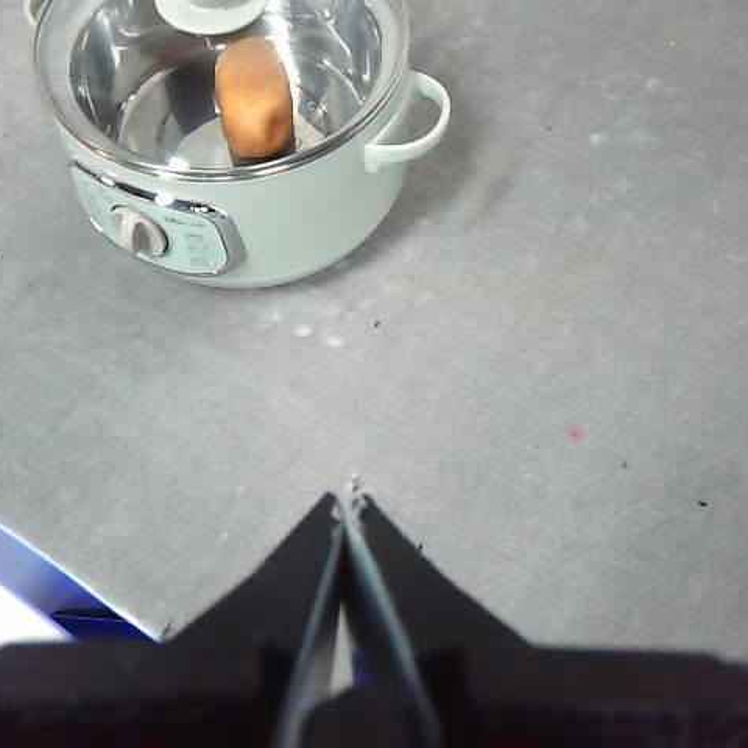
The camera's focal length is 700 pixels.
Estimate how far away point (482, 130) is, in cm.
59.2
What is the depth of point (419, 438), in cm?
47.6
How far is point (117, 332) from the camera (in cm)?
51.2
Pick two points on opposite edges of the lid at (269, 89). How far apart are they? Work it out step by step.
Real size ≈ 21.9 cm
Edges: (45, 89), (395, 89)
Apparent size = 395 − 45 = 350 px
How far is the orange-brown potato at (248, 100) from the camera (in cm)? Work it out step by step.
Real size ≈ 5.0 cm
Edges: (218, 106), (290, 92)
Apparent size = √((290 − 218)² + (106 − 92)²) = 73 px
Depth = focal length × real size ÷ apparent size = 700 × 5.0 ÷ 73 = 47.9 cm
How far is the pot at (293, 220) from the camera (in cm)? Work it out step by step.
Real size ≈ 23.4 cm
Edges: (61, 144), (437, 144)
Apparent size = 437 − 61 = 376 px
Depth = focal length × real size ÷ apparent size = 700 × 23.4 ÷ 376 = 43.6 cm
